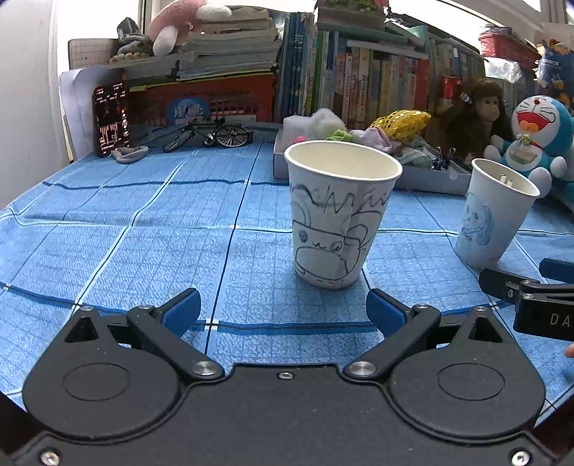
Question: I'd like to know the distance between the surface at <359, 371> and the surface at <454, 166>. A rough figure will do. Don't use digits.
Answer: forty-four centimetres

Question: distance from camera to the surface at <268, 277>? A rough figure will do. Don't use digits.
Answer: twenty centimetres

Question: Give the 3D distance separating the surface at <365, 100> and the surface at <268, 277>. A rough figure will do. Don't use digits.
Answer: fifty-four centimetres

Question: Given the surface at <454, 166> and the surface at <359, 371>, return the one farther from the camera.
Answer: the surface at <454, 166>

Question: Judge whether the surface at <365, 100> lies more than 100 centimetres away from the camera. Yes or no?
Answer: no

